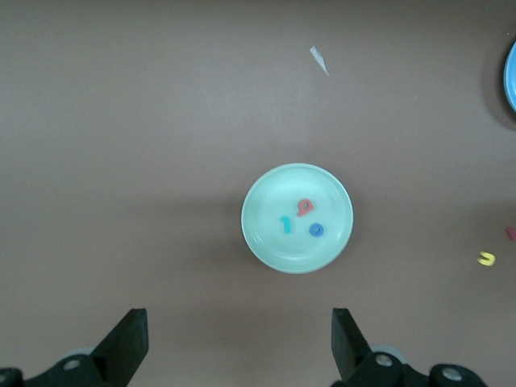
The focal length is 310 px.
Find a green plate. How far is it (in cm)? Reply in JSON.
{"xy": [296, 209], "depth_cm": 56.9}
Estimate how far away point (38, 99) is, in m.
0.534
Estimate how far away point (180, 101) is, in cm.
54.1
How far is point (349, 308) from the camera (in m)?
0.609
